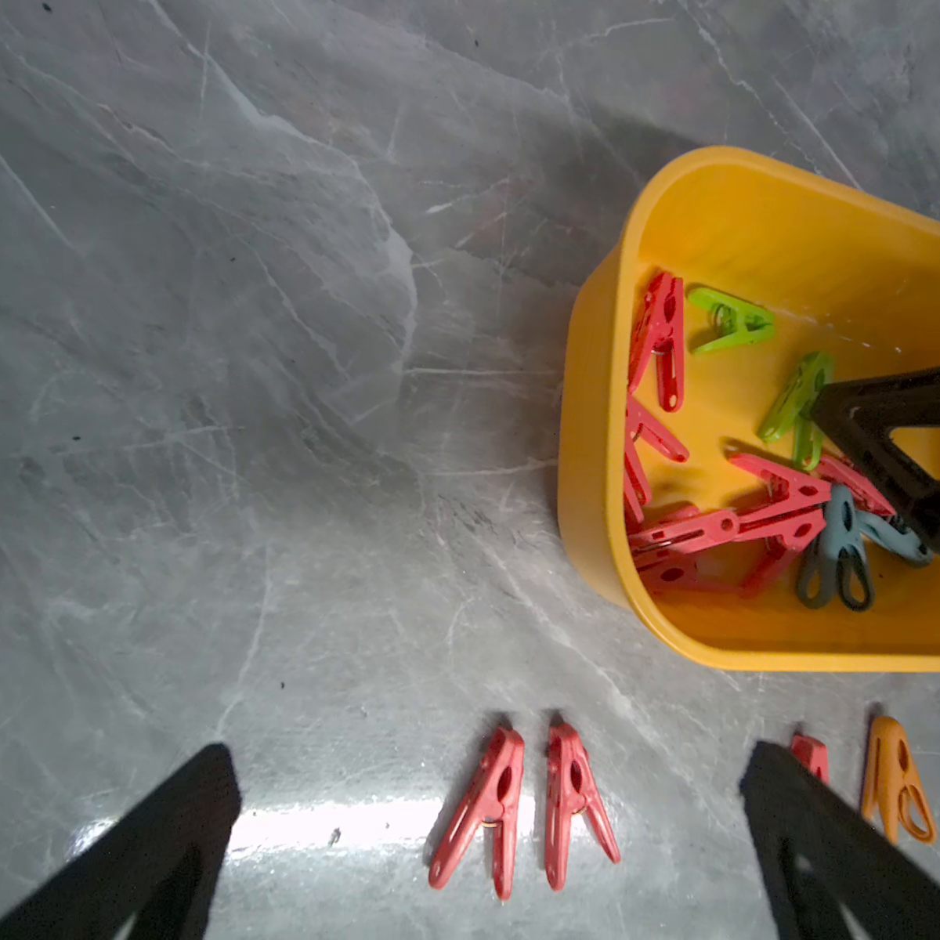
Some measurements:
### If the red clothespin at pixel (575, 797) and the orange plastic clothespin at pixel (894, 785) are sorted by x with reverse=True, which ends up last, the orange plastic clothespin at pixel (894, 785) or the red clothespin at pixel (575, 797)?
the red clothespin

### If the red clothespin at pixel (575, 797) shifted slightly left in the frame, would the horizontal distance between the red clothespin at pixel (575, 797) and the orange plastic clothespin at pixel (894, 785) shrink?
no

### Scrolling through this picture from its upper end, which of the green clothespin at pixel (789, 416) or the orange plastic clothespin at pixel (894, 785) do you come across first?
the green clothespin

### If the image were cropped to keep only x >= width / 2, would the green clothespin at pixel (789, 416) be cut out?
no

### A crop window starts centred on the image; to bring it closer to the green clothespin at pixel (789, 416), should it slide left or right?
right

